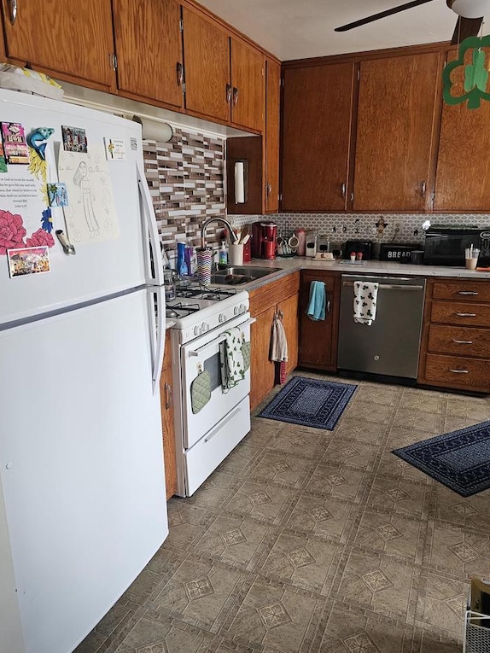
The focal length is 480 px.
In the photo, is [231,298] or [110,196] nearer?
[110,196]

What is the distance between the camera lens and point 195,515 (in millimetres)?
2332

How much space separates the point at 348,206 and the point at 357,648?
3210 millimetres

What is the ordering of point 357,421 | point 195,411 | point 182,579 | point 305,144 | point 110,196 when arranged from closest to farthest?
point 110,196
point 182,579
point 195,411
point 357,421
point 305,144

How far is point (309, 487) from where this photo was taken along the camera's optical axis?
8.36 ft

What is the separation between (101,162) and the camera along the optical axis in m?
1.46

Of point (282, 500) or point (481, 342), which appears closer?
point (282, 500)

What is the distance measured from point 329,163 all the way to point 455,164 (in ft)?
3.21

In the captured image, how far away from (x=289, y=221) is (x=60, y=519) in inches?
142

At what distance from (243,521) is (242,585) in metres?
0.38

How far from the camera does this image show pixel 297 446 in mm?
2976

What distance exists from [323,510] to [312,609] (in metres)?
0.59

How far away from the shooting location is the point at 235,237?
3.62 meters

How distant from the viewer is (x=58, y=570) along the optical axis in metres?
1.44

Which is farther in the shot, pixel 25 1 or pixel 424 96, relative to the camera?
pixel 424 96

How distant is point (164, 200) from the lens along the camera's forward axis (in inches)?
121

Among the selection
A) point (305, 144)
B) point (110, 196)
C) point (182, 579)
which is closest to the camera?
point (110, 196)

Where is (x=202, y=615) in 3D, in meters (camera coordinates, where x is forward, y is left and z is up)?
(1.78, 0.15, -1.06)

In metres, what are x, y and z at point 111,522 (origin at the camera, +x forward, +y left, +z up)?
(1.67, 0.46, -0.68)

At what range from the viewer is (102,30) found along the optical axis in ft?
6.56

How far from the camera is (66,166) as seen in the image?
132 centimetres

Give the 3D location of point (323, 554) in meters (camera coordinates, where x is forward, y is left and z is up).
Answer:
(2.08, -0.34, -0.98)

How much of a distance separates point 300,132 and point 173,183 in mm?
1448
